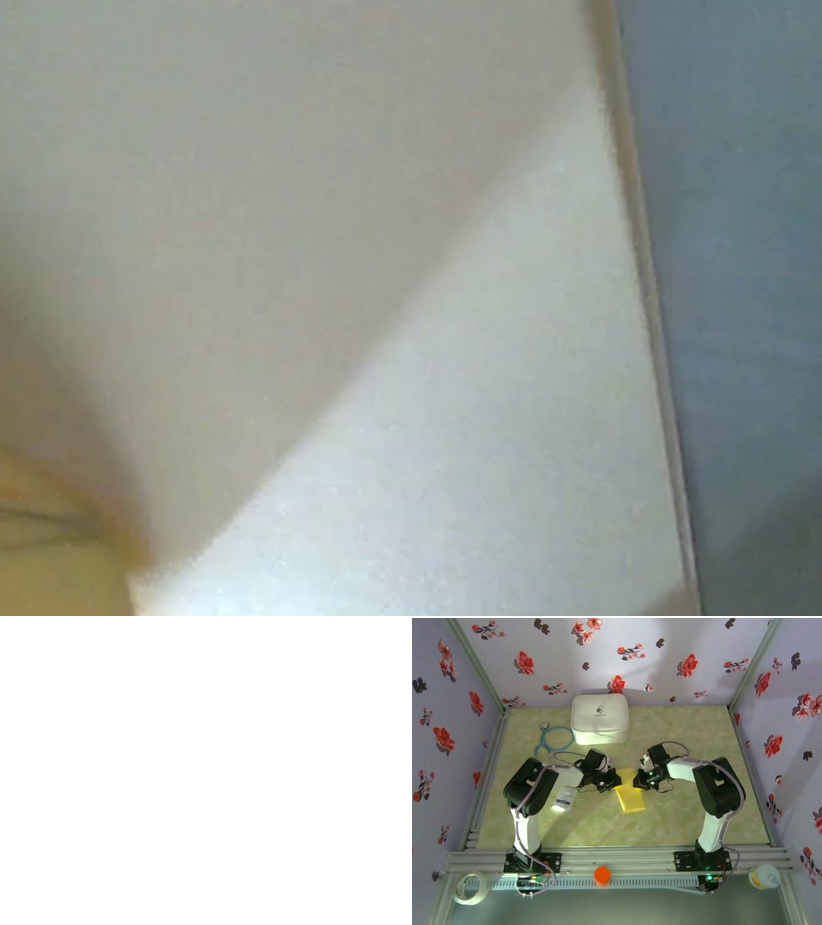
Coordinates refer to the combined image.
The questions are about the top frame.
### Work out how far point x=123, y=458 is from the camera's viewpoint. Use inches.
Around 4.5 inches.

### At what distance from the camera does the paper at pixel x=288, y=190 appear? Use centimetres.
8.6 centimetres or so.

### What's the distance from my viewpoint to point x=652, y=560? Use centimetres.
Maybe 7.1 centimetres.

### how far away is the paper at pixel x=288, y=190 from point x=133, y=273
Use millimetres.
roughly 26 millimetres

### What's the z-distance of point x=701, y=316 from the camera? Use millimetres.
It's about 64 millimetres away.

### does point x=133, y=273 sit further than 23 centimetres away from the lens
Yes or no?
No

